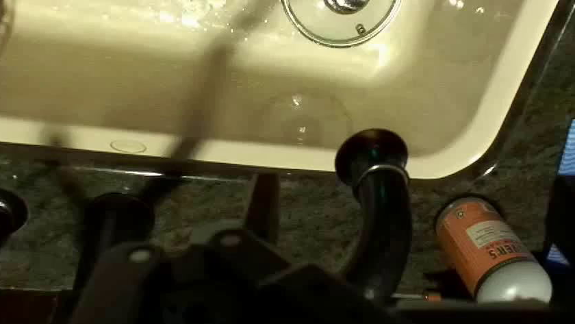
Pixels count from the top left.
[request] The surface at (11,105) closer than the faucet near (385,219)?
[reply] no
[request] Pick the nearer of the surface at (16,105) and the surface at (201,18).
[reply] the surface at (16,105)
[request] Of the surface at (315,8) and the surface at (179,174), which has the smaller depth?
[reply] the surface at (179,174)
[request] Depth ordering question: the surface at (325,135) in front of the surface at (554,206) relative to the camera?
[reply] no
